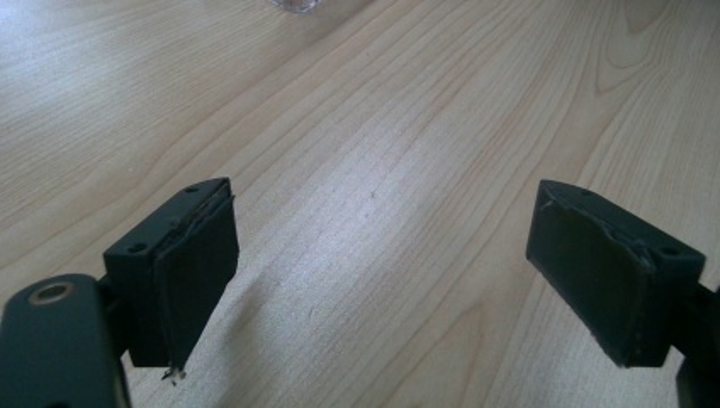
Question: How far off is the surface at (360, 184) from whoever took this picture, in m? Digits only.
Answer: 0.145

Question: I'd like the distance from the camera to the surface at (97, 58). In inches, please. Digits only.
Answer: 6.5

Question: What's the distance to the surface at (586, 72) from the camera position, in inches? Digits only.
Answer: 7.8

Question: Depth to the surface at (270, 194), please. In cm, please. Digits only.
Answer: 13.9

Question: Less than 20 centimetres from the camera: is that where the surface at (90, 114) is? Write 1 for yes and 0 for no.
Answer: 1

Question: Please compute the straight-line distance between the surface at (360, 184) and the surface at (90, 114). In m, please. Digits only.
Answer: 0.114

